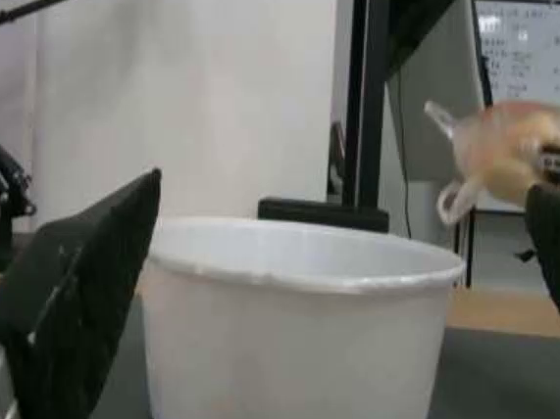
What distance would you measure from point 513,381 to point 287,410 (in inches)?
10.90

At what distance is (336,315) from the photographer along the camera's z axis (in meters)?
0.238

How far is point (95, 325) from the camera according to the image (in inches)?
3.91

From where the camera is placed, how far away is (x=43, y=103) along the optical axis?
0.893 metres

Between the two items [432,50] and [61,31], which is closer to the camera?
[61,31]

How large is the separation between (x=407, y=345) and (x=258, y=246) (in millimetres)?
206

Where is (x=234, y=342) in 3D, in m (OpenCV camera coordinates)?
(-0.023, 0.051, 0.249)

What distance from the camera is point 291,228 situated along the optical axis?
0.451 metres

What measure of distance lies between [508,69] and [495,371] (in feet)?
8.696

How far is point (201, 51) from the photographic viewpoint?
34.08 inches

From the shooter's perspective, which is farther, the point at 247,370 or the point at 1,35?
the point at 1,35

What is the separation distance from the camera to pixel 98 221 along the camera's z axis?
0.337 ft

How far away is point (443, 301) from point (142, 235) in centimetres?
20.5

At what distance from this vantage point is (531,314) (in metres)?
0.670

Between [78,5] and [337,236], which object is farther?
[78,5]

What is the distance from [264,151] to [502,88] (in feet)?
7.709

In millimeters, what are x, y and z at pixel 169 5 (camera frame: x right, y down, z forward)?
(-199, -280, 868)

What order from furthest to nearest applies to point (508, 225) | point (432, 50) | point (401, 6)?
1. point (508, 225)
2. point (432, 50)
3. point (401, 6)

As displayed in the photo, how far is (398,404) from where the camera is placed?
0.267 m

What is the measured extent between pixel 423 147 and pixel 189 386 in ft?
6.189

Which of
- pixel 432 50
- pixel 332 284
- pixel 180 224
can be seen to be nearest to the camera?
pixel 332 284

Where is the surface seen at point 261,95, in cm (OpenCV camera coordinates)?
(-3.2, -15.6, 85.8)

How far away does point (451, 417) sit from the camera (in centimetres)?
35.1
